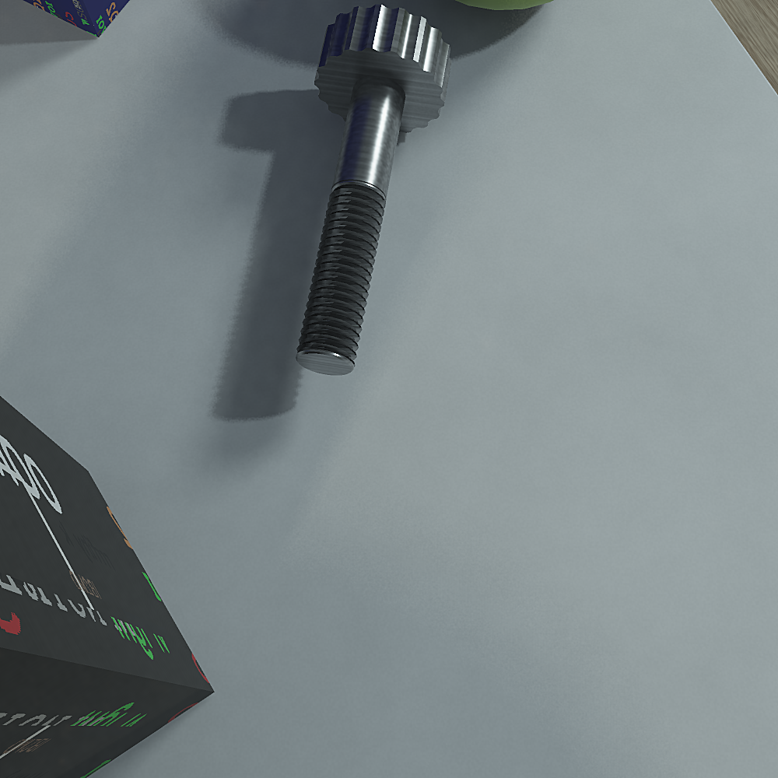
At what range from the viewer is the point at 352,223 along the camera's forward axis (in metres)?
0.251

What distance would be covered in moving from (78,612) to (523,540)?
130mm

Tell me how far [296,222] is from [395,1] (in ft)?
0.288

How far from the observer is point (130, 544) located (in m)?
0.247

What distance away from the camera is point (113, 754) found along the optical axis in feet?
0.727

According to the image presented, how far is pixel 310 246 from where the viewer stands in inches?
10.94

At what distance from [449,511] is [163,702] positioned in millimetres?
88

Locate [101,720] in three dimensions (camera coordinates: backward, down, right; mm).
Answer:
(-177, 62, -54)

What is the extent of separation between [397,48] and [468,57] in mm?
52

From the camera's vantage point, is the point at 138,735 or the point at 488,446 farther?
the point at 488,446

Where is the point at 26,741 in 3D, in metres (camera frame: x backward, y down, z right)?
(-0.154, 0.058, -0.060)

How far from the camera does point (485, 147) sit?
0.290 m

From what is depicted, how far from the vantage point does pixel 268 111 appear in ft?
0.965

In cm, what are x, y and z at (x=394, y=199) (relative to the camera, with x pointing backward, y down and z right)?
(-28.3, -5.7, 0.2)

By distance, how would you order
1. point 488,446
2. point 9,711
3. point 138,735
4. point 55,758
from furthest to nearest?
point 488,446, point 138,735, point 55,758, point 9,711

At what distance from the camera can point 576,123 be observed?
293 mm

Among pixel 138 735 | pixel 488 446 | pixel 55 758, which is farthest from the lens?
pixel 488 446

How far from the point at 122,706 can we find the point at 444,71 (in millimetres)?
188

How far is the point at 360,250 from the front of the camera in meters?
0.250

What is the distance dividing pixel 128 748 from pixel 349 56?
0.622 feet

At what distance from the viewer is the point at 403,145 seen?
29.0 cm

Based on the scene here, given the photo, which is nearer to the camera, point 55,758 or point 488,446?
point 55,758

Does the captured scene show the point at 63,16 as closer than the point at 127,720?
No
